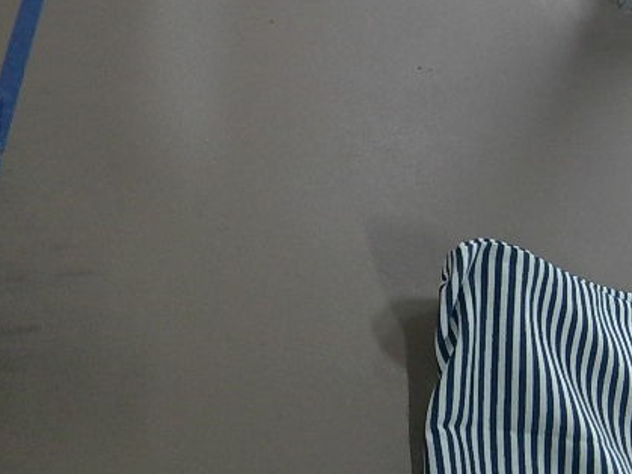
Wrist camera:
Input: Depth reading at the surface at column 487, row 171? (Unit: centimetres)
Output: Roughly 39.5 centimetres
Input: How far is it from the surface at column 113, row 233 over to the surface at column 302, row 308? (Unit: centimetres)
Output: Roughly 9.0 centimetres
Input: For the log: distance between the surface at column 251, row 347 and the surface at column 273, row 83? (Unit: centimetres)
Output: Roughly 14.8 centimetres
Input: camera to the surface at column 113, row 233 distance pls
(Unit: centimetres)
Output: Roughly 31.3 centimetres
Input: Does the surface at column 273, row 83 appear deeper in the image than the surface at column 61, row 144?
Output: Yes
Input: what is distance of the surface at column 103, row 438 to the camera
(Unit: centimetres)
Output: Roughly 27.4 centimetres
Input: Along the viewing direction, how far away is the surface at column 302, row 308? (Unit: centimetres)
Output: Roughly 32.4 centimetres
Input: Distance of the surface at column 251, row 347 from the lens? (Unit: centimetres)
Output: Roughly 30.8 centimetres
